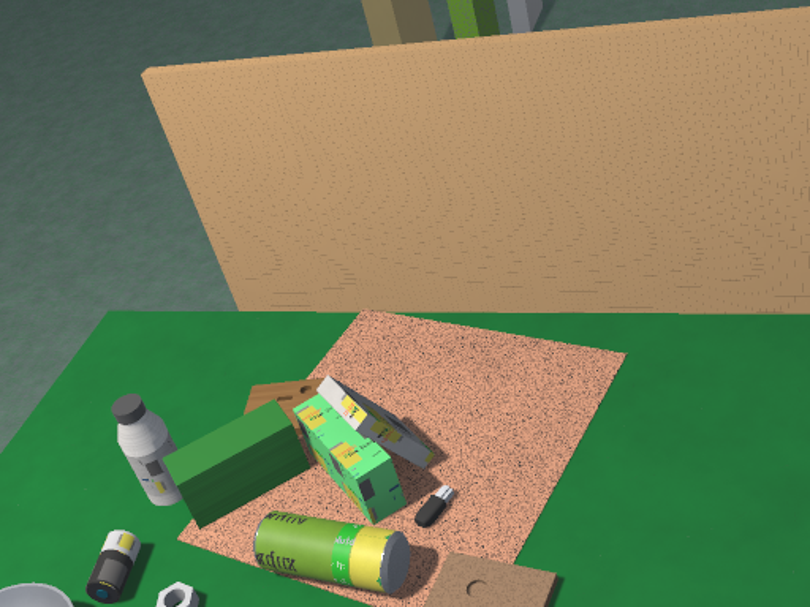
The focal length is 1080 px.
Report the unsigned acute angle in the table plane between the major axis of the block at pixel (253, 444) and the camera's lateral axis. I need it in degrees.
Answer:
28
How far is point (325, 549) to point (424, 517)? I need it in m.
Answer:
0.102
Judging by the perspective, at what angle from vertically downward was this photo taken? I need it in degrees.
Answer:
54
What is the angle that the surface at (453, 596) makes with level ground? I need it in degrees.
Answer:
0
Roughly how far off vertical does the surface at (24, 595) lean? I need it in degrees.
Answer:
23
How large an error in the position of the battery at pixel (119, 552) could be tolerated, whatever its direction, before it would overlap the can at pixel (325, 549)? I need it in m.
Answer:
0.133
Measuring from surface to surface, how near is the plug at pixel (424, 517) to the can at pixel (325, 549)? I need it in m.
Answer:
0.034
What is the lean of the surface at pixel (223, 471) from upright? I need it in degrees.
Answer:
1
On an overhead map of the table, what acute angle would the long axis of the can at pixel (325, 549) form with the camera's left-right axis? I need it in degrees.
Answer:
22
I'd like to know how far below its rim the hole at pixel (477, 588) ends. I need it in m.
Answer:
0.004
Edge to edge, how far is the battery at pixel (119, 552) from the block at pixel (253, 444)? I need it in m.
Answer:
0.054
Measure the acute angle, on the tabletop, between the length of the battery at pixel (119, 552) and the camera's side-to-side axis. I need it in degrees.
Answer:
82
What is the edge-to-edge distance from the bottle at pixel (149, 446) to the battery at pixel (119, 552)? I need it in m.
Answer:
0.057
